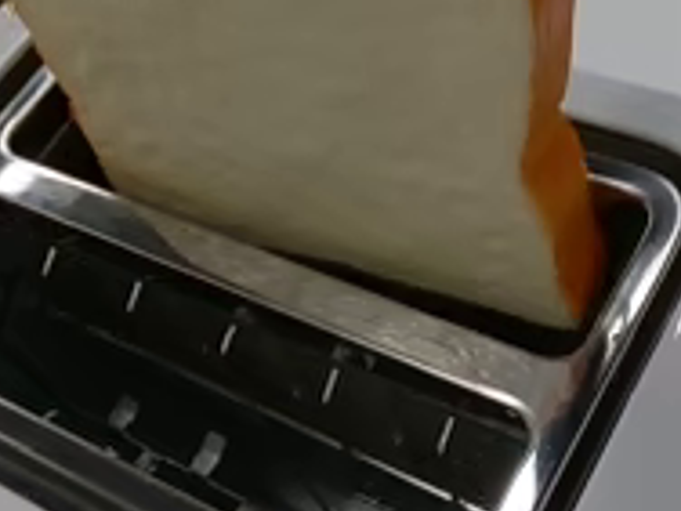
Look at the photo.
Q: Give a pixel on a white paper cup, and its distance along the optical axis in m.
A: I can't tell, because I don't see any white paper cup.
Q: Do you have the bread slice in sight?
A: Yes
